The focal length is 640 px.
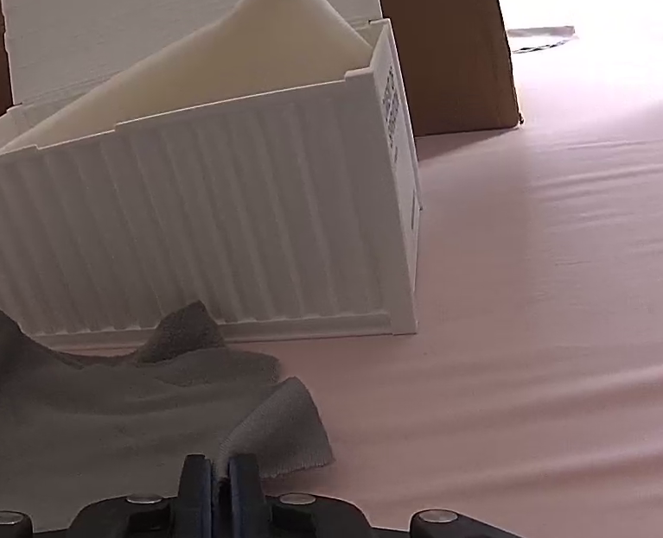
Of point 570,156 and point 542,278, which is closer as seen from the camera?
point 542,278

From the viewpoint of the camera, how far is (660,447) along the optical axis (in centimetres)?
16.3

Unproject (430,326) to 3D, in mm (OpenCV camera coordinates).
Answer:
(36, 21, 235)

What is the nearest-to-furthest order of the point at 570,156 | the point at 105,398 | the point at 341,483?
1. the point at 341,483
2. the point at 105,398
3. the point at 570,156

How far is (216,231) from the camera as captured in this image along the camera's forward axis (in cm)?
22.2

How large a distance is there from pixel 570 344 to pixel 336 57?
0.436ft

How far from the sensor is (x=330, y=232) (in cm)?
21.7

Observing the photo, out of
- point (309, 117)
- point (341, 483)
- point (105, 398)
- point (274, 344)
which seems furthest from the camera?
point (274, 344)

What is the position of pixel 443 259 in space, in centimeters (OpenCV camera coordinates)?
(4.8, -0.4, 27.4)

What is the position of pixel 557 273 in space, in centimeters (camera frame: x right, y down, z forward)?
(9.1, 0.1, 24.9)

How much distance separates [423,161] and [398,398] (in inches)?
8.13

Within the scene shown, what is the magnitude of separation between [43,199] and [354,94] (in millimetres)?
123

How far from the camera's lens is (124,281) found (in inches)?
9.52

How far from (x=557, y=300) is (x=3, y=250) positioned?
222 mm

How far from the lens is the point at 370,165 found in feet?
0.661

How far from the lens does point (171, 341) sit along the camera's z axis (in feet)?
0.766

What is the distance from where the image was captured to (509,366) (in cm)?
20.7

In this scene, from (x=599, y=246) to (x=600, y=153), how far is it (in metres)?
0.109

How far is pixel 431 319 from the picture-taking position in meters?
0.238

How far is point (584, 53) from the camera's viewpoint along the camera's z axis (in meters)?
0.547

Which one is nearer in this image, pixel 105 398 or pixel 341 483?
pixel 341 483

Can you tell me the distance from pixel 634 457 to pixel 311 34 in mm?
180
